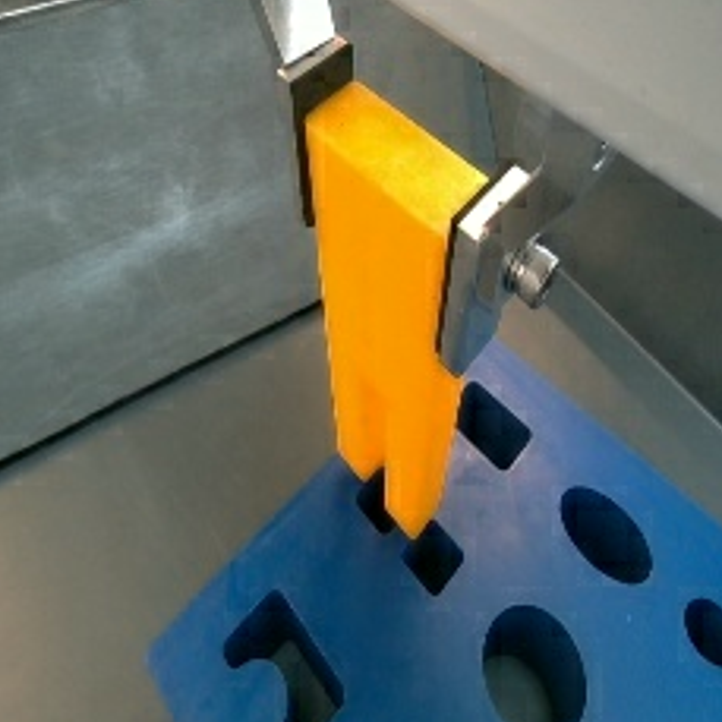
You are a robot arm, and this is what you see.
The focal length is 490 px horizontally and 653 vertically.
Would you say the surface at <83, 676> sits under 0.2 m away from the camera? no
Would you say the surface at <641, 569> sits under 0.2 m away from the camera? no
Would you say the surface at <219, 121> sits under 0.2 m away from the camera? no
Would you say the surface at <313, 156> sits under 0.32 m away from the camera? yes
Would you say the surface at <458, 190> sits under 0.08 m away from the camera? no
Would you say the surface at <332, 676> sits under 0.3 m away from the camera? yes
